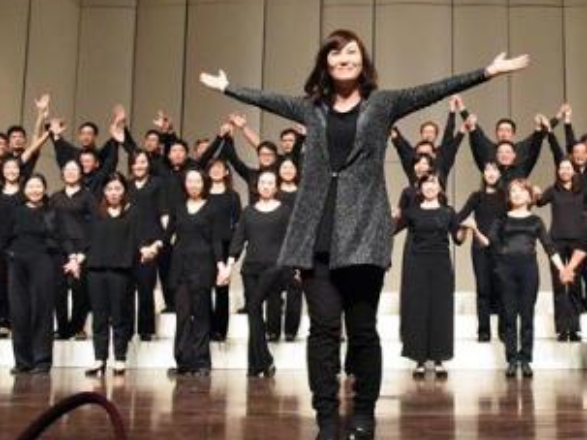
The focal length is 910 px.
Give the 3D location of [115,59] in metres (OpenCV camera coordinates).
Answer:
(-2.56, -2.36, 13.58)

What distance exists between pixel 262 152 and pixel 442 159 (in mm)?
1670

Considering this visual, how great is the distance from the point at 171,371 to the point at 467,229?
236 centimetres

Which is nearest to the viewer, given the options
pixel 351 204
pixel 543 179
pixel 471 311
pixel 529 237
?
pixel 351 204

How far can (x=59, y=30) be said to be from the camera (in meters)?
13.2

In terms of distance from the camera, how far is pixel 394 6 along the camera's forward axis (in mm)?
13143

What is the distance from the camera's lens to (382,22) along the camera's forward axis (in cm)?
1314

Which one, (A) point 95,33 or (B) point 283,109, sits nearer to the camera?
(B) point 283,109

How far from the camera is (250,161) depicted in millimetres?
13217

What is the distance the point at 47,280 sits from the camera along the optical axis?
6.88 meters

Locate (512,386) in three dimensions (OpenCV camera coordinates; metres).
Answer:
(1.34, 1.02, 5.55)

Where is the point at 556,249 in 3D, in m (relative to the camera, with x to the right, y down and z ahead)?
(2.04, 0.23, 6.87)

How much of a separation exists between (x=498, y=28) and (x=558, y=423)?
33.1ft

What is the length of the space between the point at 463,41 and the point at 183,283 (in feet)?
25.1

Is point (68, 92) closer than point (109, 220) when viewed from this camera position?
No

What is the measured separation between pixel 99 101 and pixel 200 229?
7.10 meters

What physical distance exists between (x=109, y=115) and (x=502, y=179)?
7.58 meters

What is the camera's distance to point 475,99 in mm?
12807

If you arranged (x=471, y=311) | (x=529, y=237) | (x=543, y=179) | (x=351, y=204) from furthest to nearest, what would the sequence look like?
(x=543, y=179) → (x=471, y=311) → (x=529, y=237) → (x=351, y=204)

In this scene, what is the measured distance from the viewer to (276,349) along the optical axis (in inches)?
283

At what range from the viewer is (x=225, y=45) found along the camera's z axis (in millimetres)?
13320

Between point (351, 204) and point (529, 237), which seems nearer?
point (351, 204)

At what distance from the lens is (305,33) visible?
43.3ft
